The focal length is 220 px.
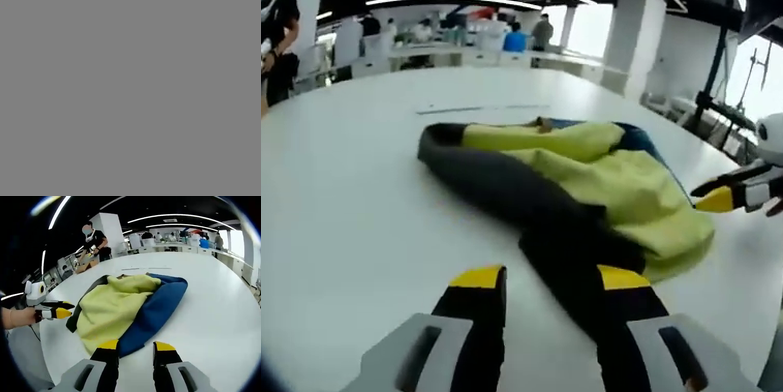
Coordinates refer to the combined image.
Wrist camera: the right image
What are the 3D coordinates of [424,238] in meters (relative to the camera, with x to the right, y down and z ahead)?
(-0.078, 0.035, 0.160)

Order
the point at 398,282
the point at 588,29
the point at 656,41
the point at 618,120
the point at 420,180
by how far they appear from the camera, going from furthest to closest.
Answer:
the point at 588,29 → the point at 656,41 → the point at 618,120 → the point at 420,180 → the point at 398,282

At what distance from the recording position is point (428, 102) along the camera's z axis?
1.343ft

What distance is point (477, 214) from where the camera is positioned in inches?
7.42

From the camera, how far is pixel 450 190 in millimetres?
206

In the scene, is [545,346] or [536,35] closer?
[545,346]

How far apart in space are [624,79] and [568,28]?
310.2cm

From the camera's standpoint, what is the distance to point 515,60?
2.072 m

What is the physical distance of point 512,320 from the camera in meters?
0.121

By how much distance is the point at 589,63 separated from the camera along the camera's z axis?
8.446 ft

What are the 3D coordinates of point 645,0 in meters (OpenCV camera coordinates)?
(2.166, -3.592, 2.340)

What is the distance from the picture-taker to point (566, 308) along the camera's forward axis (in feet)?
0.424

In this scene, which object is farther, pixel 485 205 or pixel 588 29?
pixel 588 29

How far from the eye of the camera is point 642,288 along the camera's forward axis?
0.273 ft

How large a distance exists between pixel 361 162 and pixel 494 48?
7.769ft

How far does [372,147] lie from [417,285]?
22.2 cm

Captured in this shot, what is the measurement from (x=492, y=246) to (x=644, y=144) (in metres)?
0.252
